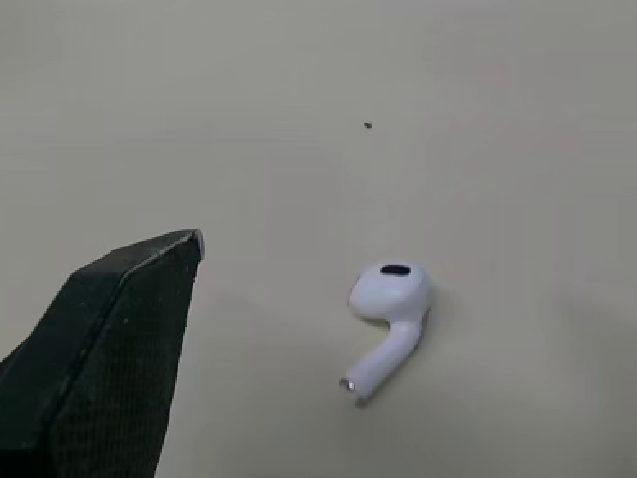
Please tell me the depth of the spot at pixel (351, 449) as seen from the camera.
[1] 34.5cm [2] 17.4cm [3] 12.4cm [4] 24.5cm
[3] 12.4cm
So how far is the spot at pixel (156, 432) from the spot at pixel (351, 449)?
[1] 2.3cm [2] 4.9cm
[2] 4.9cm
Measure the straight-line distance from the spot at pixel (478, 324) to the spot at pixel (74, 321).
[1] 19.9cm [2] 9.2cm [3] 1.9cm [4] 4.2cm
[2] 9.2cm
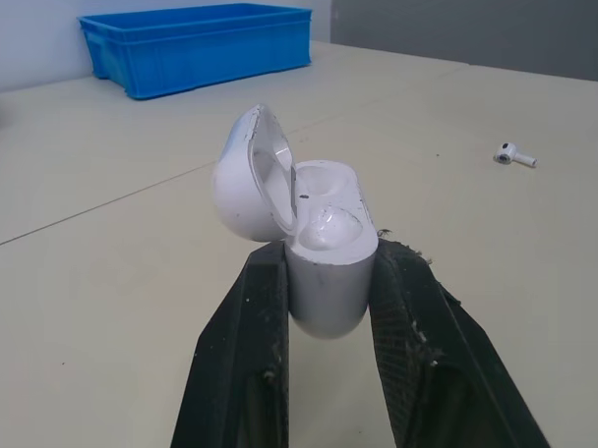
Please tell me the depth of the spot at pixel (392, 249) as seen from the camera.
[1] 13.8cm [2] 8.2cm
[2] 8.2cm
So how far is the spot at pixel (335, 296) from the spot at pixel (301, 26)?
[1] 90.6cm [2] 57.7cm
[2] 57.7cm
Measure the straight-line distance from the spot at pixel (392, 249) to the spot at pixel (252, 277).
[1] 3.0cm [2] 1.4cm
[1] 3.0cm
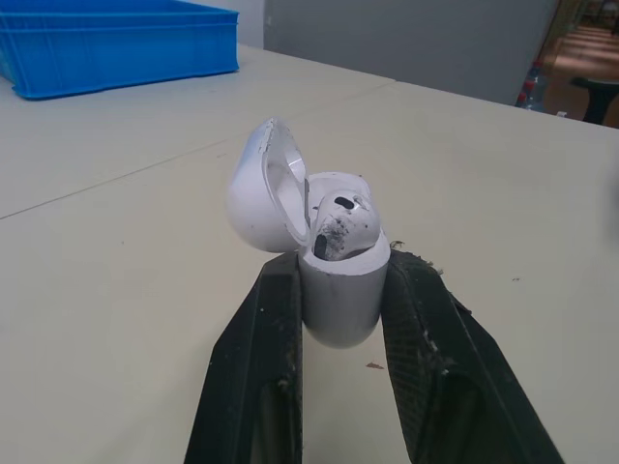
Please tell me the depth of the spot at pixel (596, 89) as seen from the camera.
[1] 165.3cm [2] 92.1cm [3] 28.5cm [4] 51.3cm
[2] 92.1cm
So how far is the spot at pixel (395, 255) from the spot at pixel (5, 229)?
[1] 23.9cm [2] 16.9cm [3] 11.9cm [4] 8.4cm
[1] 23.9cm
Measure the straight-line distance from the spot at pixel (336, 107) to the spot at pixel (61, 84).
[1] 93.9cm [2] 30.9cm [3] 64.9cm [4] 44.8cm
[2] 30.9cm
